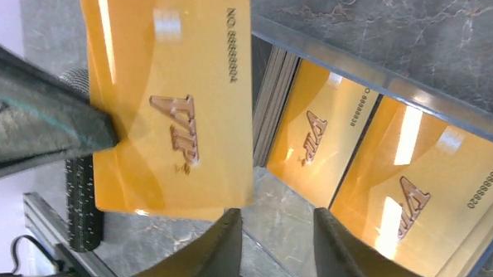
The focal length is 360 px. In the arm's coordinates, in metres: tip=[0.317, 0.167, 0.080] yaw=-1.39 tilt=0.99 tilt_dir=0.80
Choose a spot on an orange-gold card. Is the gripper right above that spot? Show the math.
Orange-gold card: pixel (169, 37)
Going straight down, the gripper lands at: (343, 196)
Offset right in the image: about -0.014 m
Offset up in the image: about 0.068 m
Image right, in the arm's axes = (cos(yaw), sin(yaw)) = (cos(-1.39), sin(-1.39)) = (0.180, -0.984)
Image up, in the arm's axes = (-sin(yaw), cos(yaw)) = (0.984, 0.180)
Move = offset right * image right + offset up * image up = -0.014 * (0.180, -0.984) + 0.068 * (0.984, 0.180) = (0.064, 0.026) m
Target = tip + move = (0.317, 0.167) + (0.064, 0.026) = (0.381, 0.193) m
Length of the move = sqrt(0.064^2 + 0.026^2) = 0.069 m
Lined up (within 0.02 m)? 0.069 >= 0.02, so no
